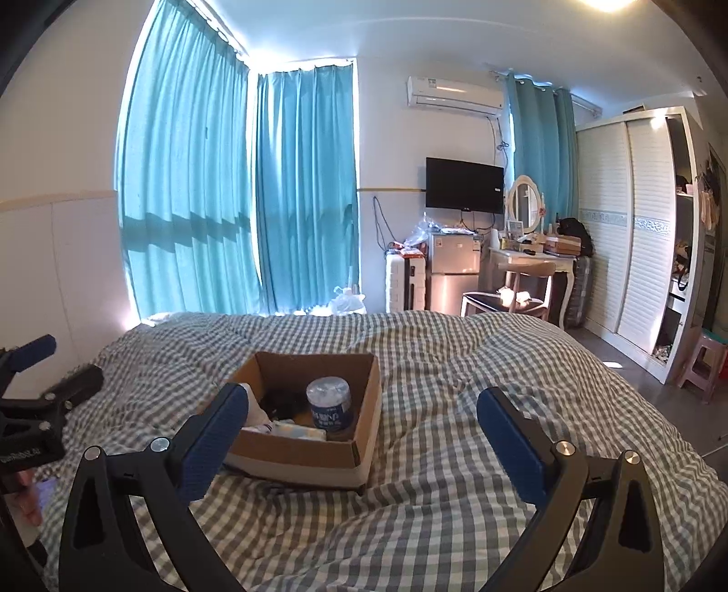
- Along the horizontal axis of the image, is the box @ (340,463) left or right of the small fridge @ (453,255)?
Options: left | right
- left
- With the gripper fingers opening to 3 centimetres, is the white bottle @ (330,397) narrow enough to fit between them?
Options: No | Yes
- No
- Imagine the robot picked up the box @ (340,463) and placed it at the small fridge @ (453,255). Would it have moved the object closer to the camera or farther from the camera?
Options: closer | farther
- farther
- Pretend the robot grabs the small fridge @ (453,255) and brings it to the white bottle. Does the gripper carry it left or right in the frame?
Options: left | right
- left
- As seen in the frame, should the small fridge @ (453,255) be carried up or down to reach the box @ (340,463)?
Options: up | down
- down
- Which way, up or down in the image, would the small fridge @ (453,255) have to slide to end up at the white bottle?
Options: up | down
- down
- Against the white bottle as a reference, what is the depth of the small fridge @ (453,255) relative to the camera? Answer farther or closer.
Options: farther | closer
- farther
